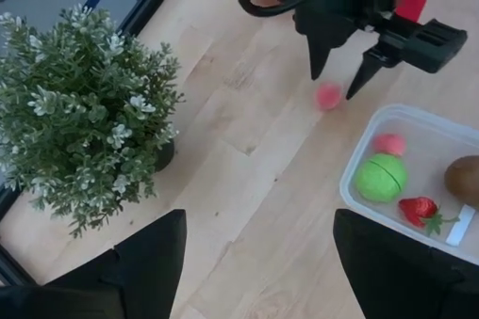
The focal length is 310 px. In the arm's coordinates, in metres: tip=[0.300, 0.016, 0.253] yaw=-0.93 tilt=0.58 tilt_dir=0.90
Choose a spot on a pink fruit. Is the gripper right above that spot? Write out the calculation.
Pink fruit: at (389, 142)
Where the gripper would land: (280, 234)
Offset right in the picture ≈ 0.124 m
Offset up in the picture ≈ 0.099 m
Picture right, in the arm's axes = (cos(yaw), sin(yaw)) = (cos(-0.93), sin(-0.93)) = (0.598, -0.802)
Picture up, in the arm's axes = (-sin(yaw), cos(yaw)) = (0.802, 0.598)
Move = offset right · picture right + offset up · picture up = 0.124 · (0.598, -0.802) + 0.099 · (0.802, 0.598) = (0.154, -0.040) m
New position = tip + move = (0.300, 0.016) + (0.154, -0.040) = (0.454, -0.024) m
Distance to move = √(0.154² + (-0.040)²) = 0.159 m
Lined up (within 0.02 m)? 0.159 ≥ 0.02, so no
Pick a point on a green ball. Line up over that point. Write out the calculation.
Green ball: at (381, 174)
Where the gripper would land: (280, 234)
Offset right in the picture ≈ 0.106 m
Offset up in the picture ≈ 0.060 m
Picture right, in the arm's axes = (cos(yaw), sin(yaw)) = (cos(-0.93), sin(-0.93)) = (0.598, -0.802)
Picture up, in the arm's axes = (-sin(yaw), cos(yaw)) = (0.802, 0.598)
Move = offset right · picture right + offset up · picture up = 0.106 · (0.598, -0.802) + 0.060 · (0.802, 0.598) = (0.112, -0.049) m
New position = tip + move = (0.300, 0.016) + (0.112, -0.049) = (0.412, -0.033) m
Distance to move = √(0.112² + (-0.049)²) = 0.122 m
Lined up before moving (within 0.02 m)? 0.122 ≥ 0.02, so no
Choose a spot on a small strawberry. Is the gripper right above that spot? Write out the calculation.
Small strawberry: at (419, 208)
Where the gripper would land: (280, 234)
Offset right in the picture ≈ 0.143 m
Offset up in the picture ≈ 0.026 m
Picture right, in the arm's axes = (cos(yaw), sin(yaw)) = (cos(-0.93), sin(-0.93)) = (0.598, -0.802)
Picture up, in the arm's axes = (-sin(yaw), cos(yaw)) = (0.802, 0.598)
Move = offset right · picture right + offset up · picture up = 0.143 · (0.598, -0.802) + 0.026 · (0.802, 0.598) = (0.106, -0.099) m
New position = tip + move = (0.300, 0.016) + (0.106, -0.099) = (0.406, -0.083) m
Distance to move = √(0.106² + (-0.099)²) = 0.145 m
Lined up (within 0.02 m)? 0.145 ≥ 0.02, so no
